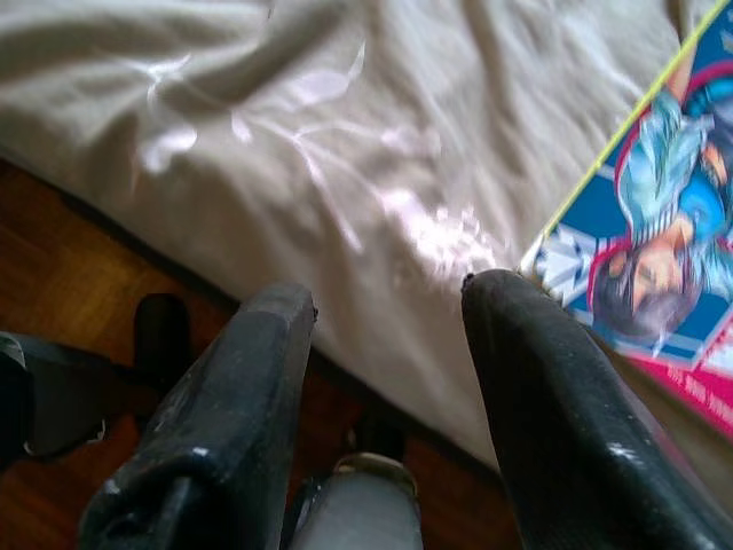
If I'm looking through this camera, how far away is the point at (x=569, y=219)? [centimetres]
23.3 centimetres.
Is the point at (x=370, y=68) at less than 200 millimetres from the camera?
No.
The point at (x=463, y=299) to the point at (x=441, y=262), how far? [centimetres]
13.5 centimetres.
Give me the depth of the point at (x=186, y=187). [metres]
0.254 metres.
